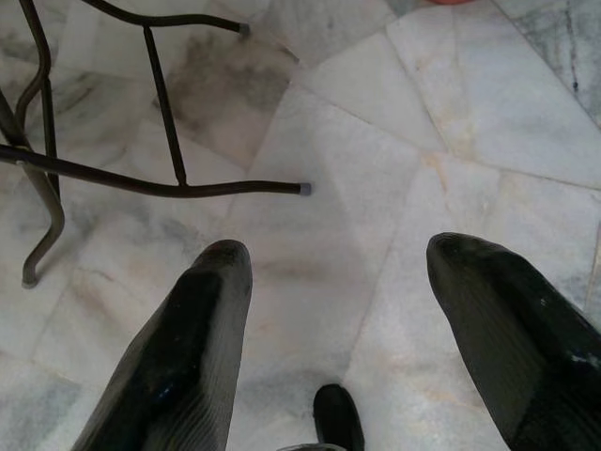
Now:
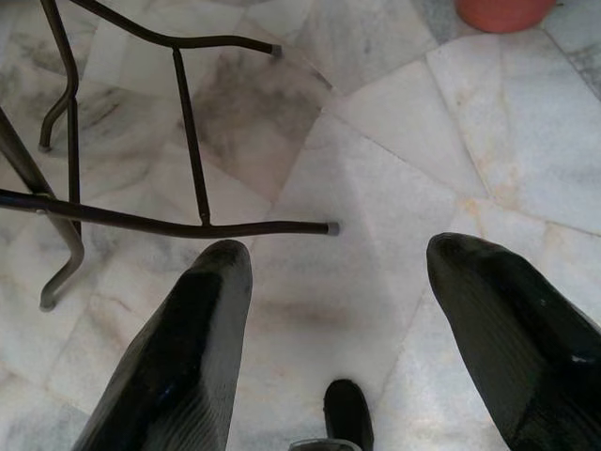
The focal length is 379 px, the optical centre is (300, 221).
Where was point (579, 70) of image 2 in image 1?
[524, 34]
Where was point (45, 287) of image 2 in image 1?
[26, 262]
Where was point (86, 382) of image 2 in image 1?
[73, 352]
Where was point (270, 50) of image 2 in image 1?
[238, 28]
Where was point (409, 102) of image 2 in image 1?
[372, 70]
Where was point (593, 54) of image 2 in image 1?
[535, 18]
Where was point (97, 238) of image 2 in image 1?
[77, 215]
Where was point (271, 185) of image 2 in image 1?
[245, 154]
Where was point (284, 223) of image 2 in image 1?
[257, 182]
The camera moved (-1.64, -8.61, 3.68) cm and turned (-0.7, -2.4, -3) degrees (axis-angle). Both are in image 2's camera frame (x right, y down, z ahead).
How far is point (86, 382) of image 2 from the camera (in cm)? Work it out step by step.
Match in image 1: (73, 352)
Lens distortion: small
With the camera's turn undone = (73, 352) rotated by (0.7, 2.4, 3) degrees = (89, 332)
Parallax in y = 332 − 382 = -50 px
Pixels from centre = 332 − 221 = 111 px
Depth = (focal length × move down − pixels from centre × move ahead) ÷ parallax = (379 × (-8.61) − 111 × 3.68) ÷ (-50) = (-3263.19 − 408.48) ÷ (-50) = -3671.67 ÷ (-50) = 73.4 cm
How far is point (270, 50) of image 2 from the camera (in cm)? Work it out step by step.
Match in image 1: (238, 28)
Lens distortion: small
With the camera's turn undone = (238, 28) rotated by (0.7, 2.4, 3) degrees = (264, 21)
Parallax in y = 21 − 50 = -29 px
Pixels from centre = 21 − 221 = -200 px
Depth = (focal length × move down − pixels from centre × move ahead) ÷ parallax = (379 × (-8.61) − (-200) × 3.68) ÷ (-29) = (-3263.19 − (-736)) ÷ (-29) = -2527.19 ÷ (-29) = 87.1 cm
